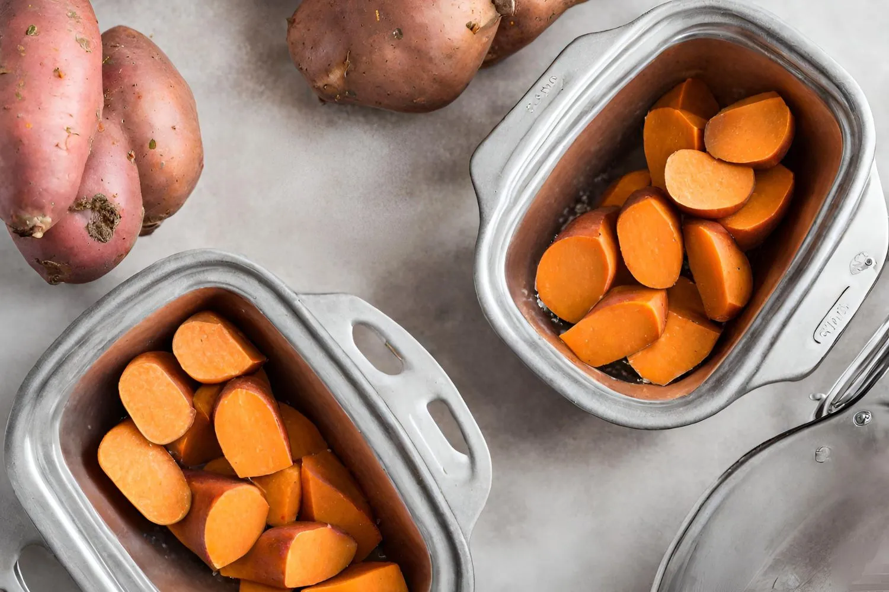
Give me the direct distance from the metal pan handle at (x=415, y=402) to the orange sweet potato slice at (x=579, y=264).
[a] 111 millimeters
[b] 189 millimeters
[a]
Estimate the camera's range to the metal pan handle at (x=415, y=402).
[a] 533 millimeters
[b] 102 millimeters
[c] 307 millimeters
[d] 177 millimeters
[a]
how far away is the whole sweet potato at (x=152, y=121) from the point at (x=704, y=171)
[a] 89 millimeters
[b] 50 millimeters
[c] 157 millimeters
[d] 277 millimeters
[d]
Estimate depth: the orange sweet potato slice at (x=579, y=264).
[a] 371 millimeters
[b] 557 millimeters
[b]
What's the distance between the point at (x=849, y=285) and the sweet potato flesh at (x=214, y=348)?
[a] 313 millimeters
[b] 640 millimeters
[a]
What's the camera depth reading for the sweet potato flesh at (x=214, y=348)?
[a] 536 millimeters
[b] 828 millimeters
[a]
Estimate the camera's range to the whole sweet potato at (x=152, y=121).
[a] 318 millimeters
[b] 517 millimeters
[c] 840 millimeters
[b]
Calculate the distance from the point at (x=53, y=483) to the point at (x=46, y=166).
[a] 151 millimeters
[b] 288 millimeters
[a]
